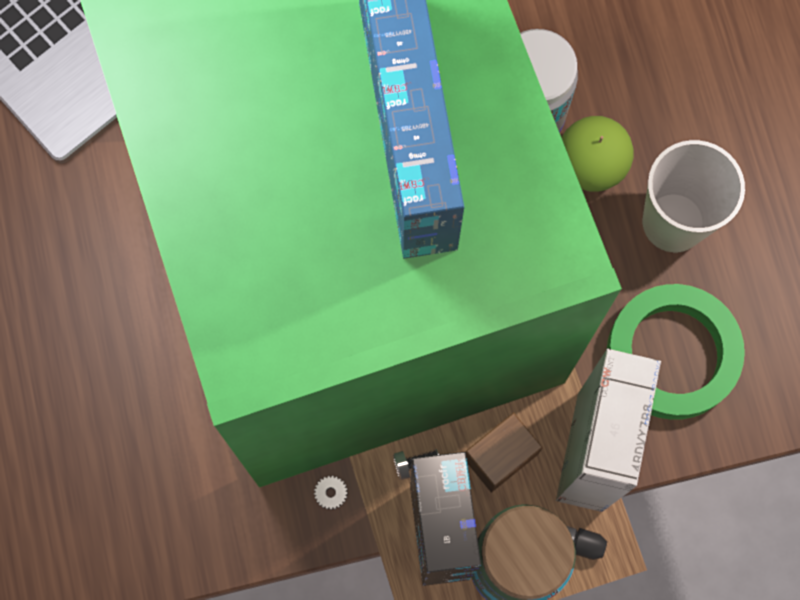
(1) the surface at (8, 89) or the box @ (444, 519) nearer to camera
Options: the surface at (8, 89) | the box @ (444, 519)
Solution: the box @ (444, 519)
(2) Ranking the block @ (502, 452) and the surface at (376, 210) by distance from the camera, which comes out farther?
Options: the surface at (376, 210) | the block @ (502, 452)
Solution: the block @ (502, 452)
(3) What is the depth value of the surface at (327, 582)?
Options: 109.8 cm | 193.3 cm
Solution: 193.3 cm
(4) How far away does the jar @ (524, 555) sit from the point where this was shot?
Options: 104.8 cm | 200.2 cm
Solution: 104.8 cm
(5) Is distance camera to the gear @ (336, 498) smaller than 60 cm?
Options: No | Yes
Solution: No
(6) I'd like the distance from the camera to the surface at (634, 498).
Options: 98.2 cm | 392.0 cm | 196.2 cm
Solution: 196.2 cm
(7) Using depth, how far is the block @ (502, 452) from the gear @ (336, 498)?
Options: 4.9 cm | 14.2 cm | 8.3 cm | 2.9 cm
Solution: 14.2 cm
